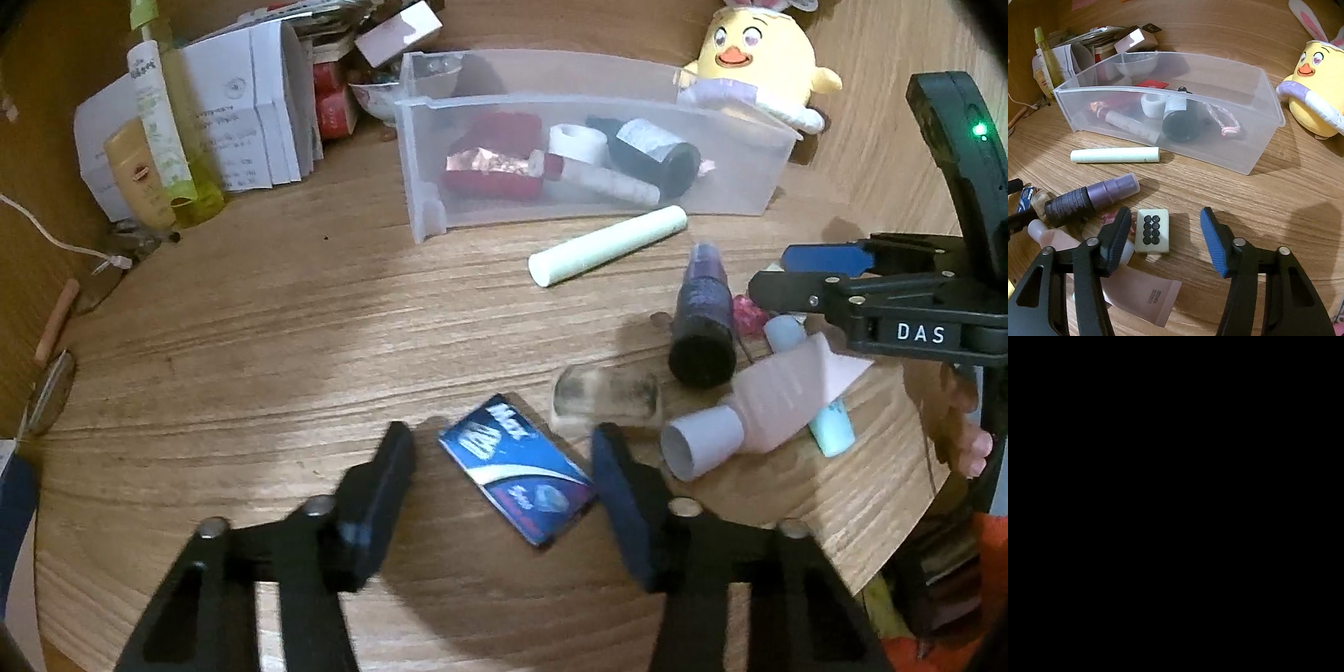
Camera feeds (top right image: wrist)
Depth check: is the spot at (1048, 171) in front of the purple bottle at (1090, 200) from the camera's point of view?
no
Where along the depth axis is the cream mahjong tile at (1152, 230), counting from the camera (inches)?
about 4.2 inches
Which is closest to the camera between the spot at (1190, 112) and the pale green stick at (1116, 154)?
the spot at (1190, 112)
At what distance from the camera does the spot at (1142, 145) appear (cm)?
about 18.2 centimetres
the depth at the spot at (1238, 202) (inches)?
about 5.4 inches
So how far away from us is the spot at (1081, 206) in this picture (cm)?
about 11.3 centimetres
